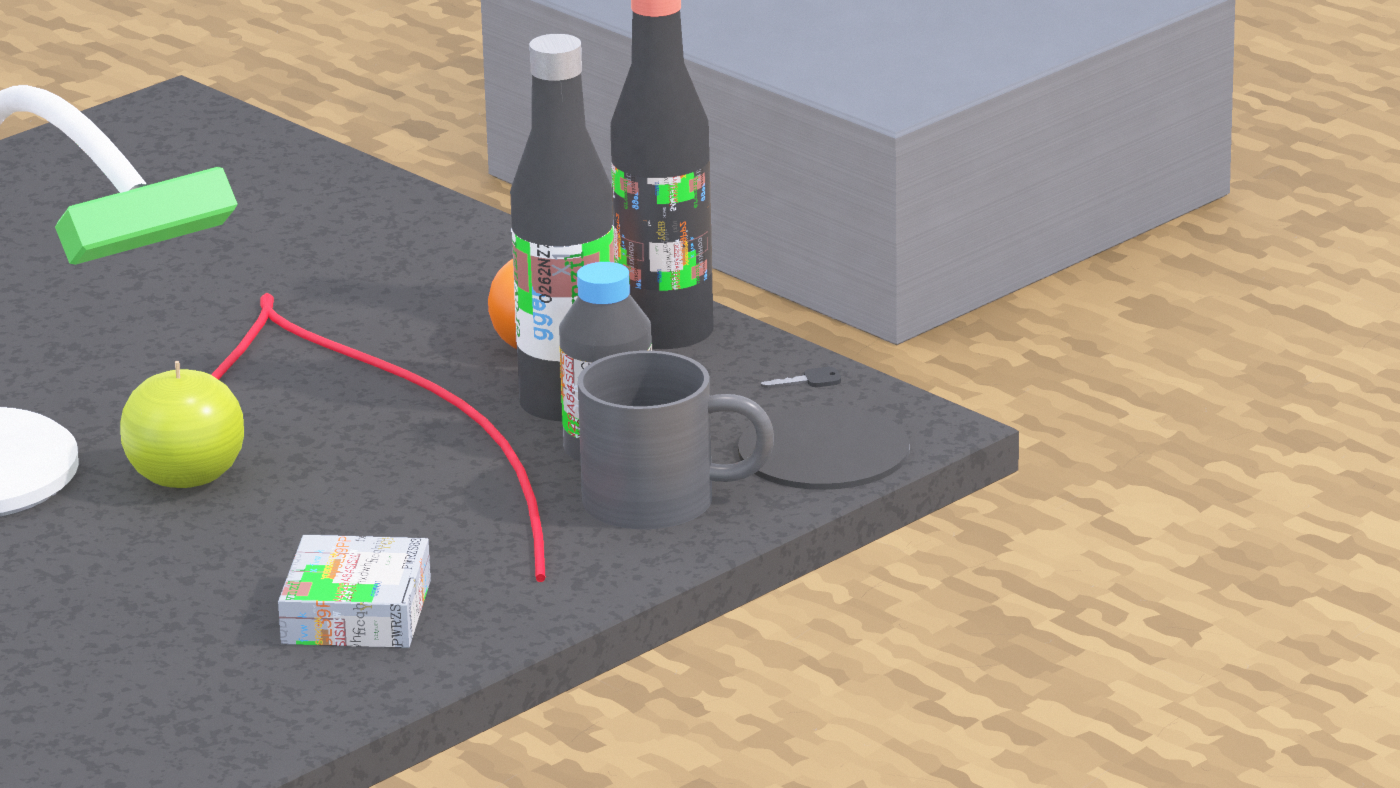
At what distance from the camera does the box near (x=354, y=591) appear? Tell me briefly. The z-distance from the camera to the box near (x=354, y=591) is 2.65 m.
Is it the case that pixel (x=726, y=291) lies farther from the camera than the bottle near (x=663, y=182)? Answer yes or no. yes
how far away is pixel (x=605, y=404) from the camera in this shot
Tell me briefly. Along the camera's viewing axis, pixel (x=605, y=404) is 2.73 m out.
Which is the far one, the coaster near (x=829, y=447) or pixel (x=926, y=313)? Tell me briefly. Between the coaster near (x=829, y=447) and pixel (x=926, y=313), the more distant from the lens is pixel (x=926, y=313).
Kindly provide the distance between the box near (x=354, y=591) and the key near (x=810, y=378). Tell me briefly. The distance from the box near (x=354, y=591) to the key near (x=810, y=378) is 0.40 m.
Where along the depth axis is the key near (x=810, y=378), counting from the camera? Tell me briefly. Looking through the camera, the key near (x=810, y=378) is about 2.93 m away.
